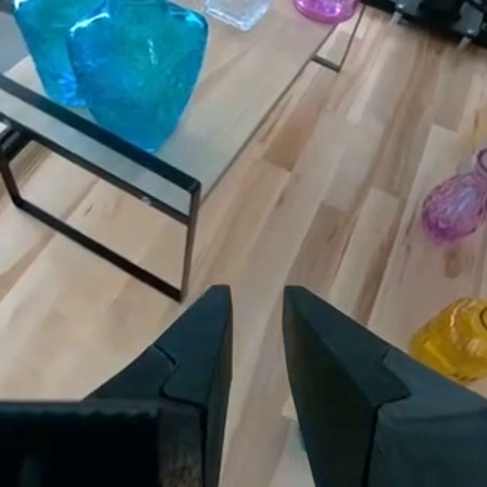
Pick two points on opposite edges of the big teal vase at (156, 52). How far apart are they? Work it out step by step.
True size ≈ 7.8 cm
Opposite edges: (80, 22), (199, 70)
Size in the image = √((199 − 80)² + (70 − 22)²) = 128 px
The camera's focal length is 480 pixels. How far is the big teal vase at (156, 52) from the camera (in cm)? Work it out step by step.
Depth = focal length × true size ÷ size in the image = 480 × 7.8 ÷ 128 = 29.2 cm
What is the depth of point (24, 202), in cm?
48.6
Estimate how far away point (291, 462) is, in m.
0.386
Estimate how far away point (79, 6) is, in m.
0.305
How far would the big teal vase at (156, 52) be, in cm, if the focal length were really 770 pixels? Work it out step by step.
Depth = focal length × true size ÷ size in the image = 770 × 7.8 ÷ 128 = 46.9 cm
